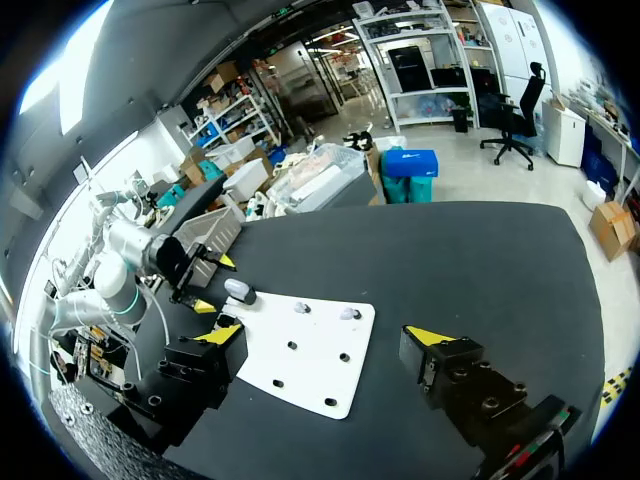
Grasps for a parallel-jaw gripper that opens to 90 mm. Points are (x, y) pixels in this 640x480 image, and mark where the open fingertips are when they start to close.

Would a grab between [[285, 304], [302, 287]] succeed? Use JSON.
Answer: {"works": false, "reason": "misses"}

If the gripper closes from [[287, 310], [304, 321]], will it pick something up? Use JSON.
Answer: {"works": false, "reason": "slips"}

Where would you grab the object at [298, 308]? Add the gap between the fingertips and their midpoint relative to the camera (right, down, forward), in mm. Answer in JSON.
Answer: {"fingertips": [[295, 319], [313, 300]], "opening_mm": 40, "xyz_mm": [-30, 89, 307]}

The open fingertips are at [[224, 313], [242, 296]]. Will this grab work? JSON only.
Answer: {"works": false, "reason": "finger_hits_object"}

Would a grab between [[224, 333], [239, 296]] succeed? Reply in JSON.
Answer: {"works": false, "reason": "finger_hits_object"}

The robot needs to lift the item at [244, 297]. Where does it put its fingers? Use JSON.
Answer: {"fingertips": [[238, 305], [248, 282]]}

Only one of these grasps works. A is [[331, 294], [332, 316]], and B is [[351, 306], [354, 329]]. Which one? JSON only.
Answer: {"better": "B", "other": "misses"}

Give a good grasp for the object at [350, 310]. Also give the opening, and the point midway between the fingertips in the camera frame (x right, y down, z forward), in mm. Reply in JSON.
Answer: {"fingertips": [[352, 301], [352, 334]], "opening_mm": 50, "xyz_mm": [37, 88, 267]}

